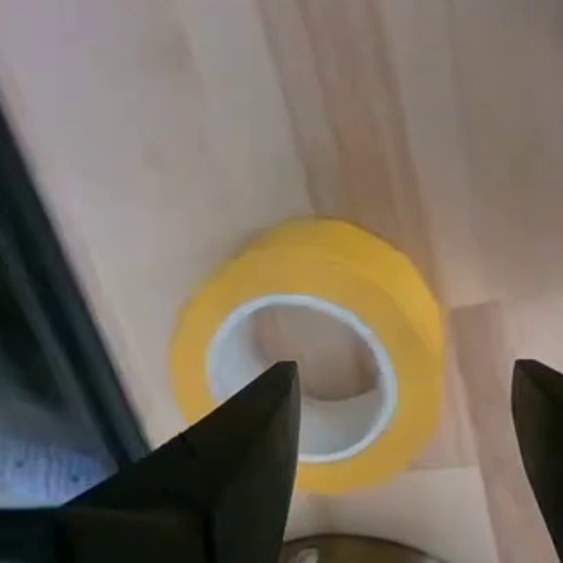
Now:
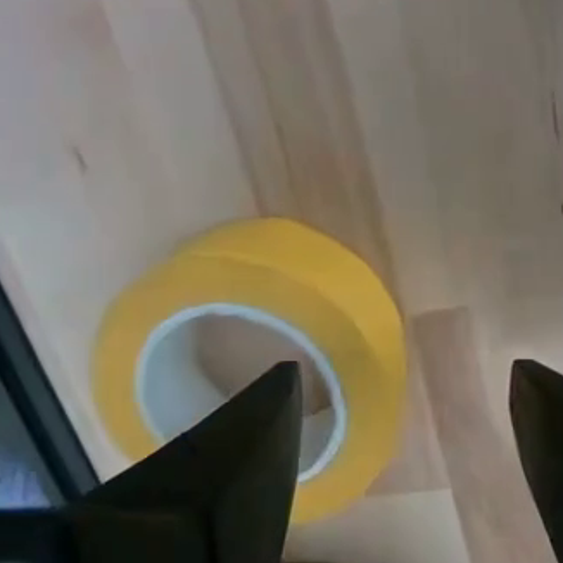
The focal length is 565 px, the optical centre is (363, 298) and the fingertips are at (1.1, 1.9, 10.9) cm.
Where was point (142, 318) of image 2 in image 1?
[215, 309]
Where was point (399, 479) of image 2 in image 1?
[435, 455]
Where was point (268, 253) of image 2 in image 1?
[326, 250]
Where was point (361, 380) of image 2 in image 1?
[409, 364]
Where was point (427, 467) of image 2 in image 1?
[459, 445]
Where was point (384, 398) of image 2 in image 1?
[427, 380]
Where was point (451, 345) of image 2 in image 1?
[483, 335]
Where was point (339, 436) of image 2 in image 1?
[387, 414]
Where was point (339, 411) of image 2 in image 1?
[389, 390]
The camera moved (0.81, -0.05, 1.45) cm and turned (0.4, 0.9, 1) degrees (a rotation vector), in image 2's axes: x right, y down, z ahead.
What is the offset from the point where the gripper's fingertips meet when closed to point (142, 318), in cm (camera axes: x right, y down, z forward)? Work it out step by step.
Same point in image 1: (215, 309)
Lens distortion: small
With the camera's turn undone = (215, 309) rotated by (-0.4, -0.9, -1) degrees = (206, 316)
Disparity in x = 206 - 142 = 64 px
Pixels from centre = 206 - 363 = -157 px
Depth = (focal length × move right - pixels from centre × move ahead) / disparity = (565 × 0.81 - (-157) × 1.45) / 64 = (457.65 - (-227.65)) / 64 = 685.3 / 64 = 10.7 cm
Right of the camera = (x - centre x) × depth / focal length = (142 - 363) × 10.7 / 565 = -4.2 cm
Down from the camera = (y - centre y) × depth / focal length = (318 - 298) × 10.7 / 565 = 0.4 cm
From the fingertips = (right, down, depth) - fingertips = (-4.2, 0.4, 10.7) - (1.1, 1.9, 10.9) = (-5.3, -1.5, -0.2) cm
Between the fingers? no
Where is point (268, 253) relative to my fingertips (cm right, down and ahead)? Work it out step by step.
Same point in image 1: (326, 250)
Lens distortion: small
With the camera's turn undone = (326, 250) rotated by (-0.4, -0.9, -1) degrees = (316, 255)
Disparity in x = 316 - 268 = 48 px
Pixels from centre = 316 - 363 = -47 px
Depth = (focal length × move right - pixels from centre × move ahead) / disparity = (565 × 0.81 - (-47) × 1.45) / 48 = (457.65 - (-68.15)) / 48 = 525.8 / 48 = 11.0 cm
Right of the camera = (x - centre x) × depth / focal length = (268 - 363) × 11.0 / 565 = -1.8 cm
Down from the camera = (y - centre y) × depth / focal length = (253 - 298) × 11.0 / 565 = -0.9 cm
From the fingertips = (right, down, depth) - fingertips = (-1.8, -0.9, 11.0) - (1.1, 1.9, 10.9) = (-2.9, -2.8, 0.1) cm
Between the fingers? no
